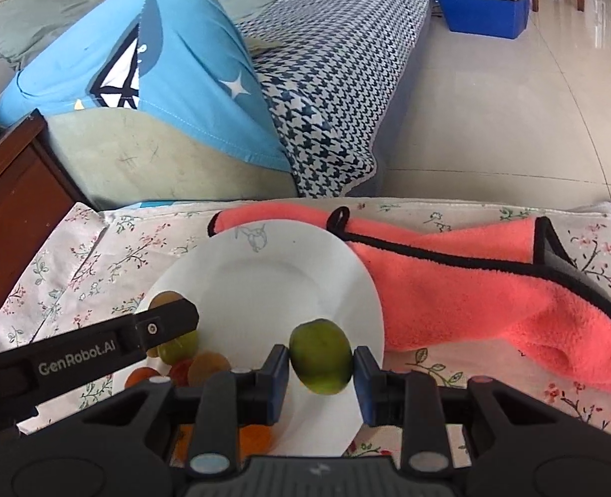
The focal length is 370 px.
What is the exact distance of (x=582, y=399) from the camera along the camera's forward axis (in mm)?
151

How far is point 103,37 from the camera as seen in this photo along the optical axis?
0.877 feet

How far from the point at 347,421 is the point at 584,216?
0.233m

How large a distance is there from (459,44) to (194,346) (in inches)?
61.06

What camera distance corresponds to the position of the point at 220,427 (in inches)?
2.64

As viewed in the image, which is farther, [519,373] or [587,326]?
[519,373]

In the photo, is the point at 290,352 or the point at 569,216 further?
the point at 569,216

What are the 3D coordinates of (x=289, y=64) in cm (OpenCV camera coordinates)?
(-2.3, -24.5, 45.3)

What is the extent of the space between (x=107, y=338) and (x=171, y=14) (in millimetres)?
261

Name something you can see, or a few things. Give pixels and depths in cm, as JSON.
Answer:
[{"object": "coral towel", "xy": [499, 296], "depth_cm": 16.7}, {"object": "green fruit", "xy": [320, 362], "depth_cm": 13.0}]

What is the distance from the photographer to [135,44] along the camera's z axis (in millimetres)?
267

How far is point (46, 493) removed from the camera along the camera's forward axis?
3.9 cm

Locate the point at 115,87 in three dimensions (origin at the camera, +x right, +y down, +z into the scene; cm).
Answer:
(-18.7, -16.0, 30.7)

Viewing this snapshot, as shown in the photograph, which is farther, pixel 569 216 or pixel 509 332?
pixel 569 216

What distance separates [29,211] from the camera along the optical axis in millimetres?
395

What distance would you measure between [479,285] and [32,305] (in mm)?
463

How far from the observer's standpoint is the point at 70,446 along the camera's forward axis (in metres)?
0.052

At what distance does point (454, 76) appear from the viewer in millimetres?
1098
